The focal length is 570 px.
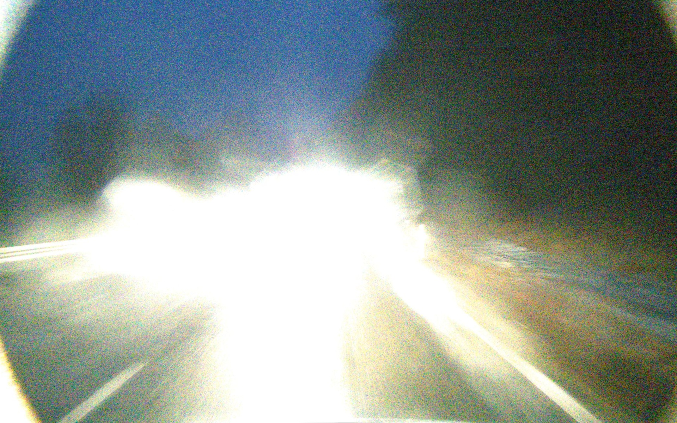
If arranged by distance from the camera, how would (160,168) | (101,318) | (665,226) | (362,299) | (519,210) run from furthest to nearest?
(160,168) > (519,210) > (665,226) > (362,299) > (101,318)

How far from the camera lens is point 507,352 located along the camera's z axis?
6.35 meters

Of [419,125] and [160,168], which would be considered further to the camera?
[160,168]

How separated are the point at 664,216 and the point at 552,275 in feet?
10.9

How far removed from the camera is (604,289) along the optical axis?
947 centimetres

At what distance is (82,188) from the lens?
5579 cm

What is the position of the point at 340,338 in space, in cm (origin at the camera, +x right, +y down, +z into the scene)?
(-4, 150, 683)

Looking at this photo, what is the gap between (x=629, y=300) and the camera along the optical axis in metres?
8.31

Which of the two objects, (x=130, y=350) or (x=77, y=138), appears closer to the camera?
(x=130, y=350)

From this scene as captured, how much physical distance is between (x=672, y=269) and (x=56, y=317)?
10394 mm

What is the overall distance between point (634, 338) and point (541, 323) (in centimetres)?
130

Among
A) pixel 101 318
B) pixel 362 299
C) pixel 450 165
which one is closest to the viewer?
pixel 101 318

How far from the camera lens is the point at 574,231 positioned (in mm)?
16980

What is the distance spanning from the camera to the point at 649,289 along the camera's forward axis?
30.3 feet

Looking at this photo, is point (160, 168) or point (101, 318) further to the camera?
point (160, 168)

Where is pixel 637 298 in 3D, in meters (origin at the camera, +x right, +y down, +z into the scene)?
(4.40, 1.29, 8.53)

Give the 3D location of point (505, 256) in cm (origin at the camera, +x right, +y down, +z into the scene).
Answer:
(415, 120, 1470)

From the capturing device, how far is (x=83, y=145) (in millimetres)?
56845

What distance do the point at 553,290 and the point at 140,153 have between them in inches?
2093

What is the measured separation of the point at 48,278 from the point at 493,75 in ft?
58.9

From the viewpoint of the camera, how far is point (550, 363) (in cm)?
533

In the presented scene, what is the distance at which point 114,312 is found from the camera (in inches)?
321

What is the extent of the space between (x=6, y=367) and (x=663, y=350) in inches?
254
